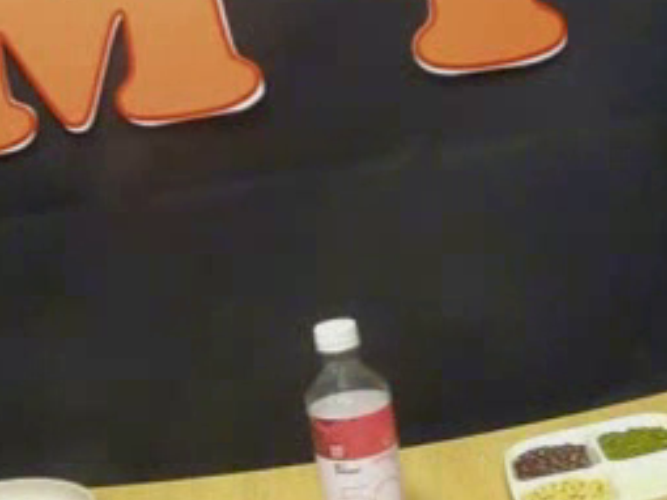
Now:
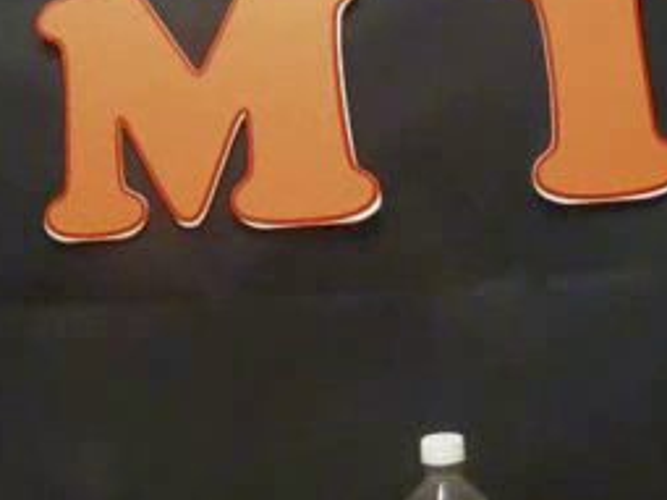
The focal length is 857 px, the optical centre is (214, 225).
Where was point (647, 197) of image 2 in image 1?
[530, 63]
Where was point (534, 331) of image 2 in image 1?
[430, 208]
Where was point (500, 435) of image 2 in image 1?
[406, 310]
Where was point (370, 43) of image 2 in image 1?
out of view
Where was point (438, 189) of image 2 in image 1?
[319, 71]
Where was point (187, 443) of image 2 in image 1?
[106, 347]
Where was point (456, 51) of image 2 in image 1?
out of view
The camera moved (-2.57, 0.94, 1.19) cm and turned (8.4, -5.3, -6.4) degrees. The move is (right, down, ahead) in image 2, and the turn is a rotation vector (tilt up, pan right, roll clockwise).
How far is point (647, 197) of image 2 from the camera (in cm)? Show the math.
In image 1: (530, 63)
Lens distortion: too large to triangulate
Depth by eye: about 73.6 cm
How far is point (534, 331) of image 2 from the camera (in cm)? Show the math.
In image 1: (430, 208)
Lens distortion: too large to triangulate
Depth by eye: about 75.1 cm
